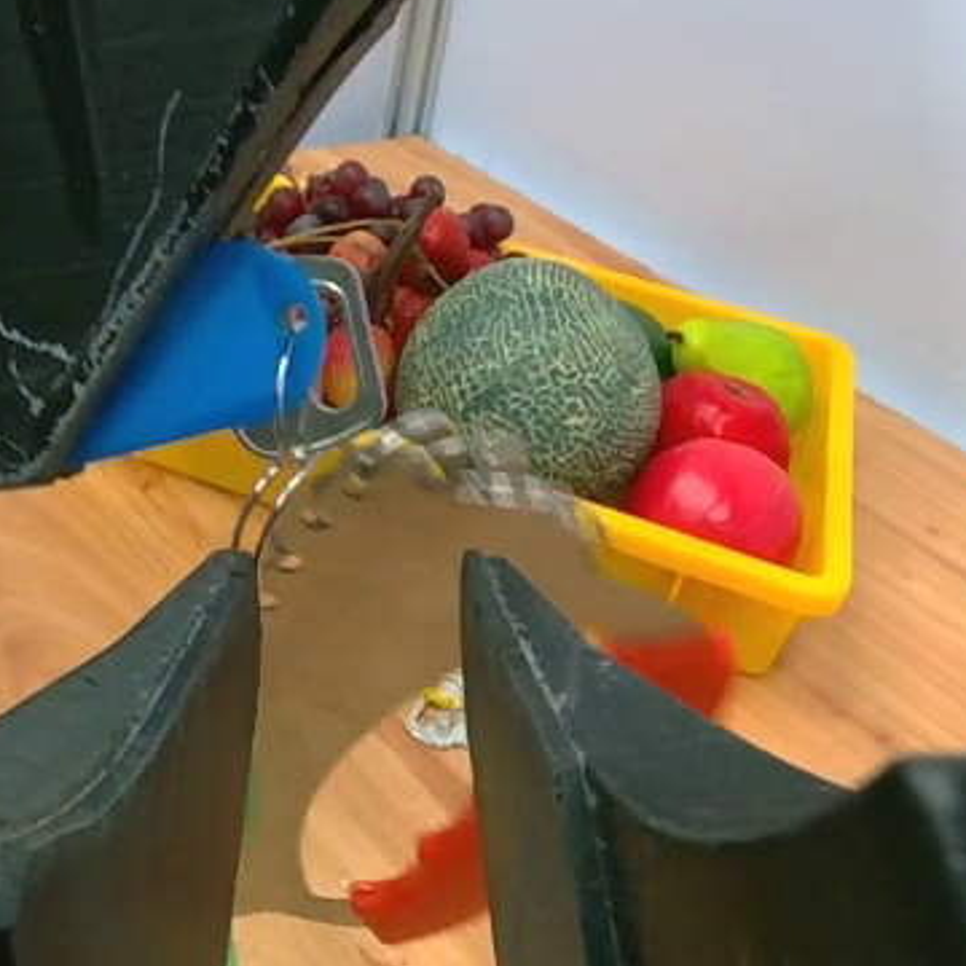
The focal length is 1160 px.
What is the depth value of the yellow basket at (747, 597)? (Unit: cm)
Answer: I'd estimate 45.5 centimeters.
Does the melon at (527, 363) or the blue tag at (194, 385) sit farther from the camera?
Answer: My answer is the melon.
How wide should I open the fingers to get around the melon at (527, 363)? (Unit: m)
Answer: 0.108 meters wide.
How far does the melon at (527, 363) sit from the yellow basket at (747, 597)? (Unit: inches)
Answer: Looks like 5.0 inches.
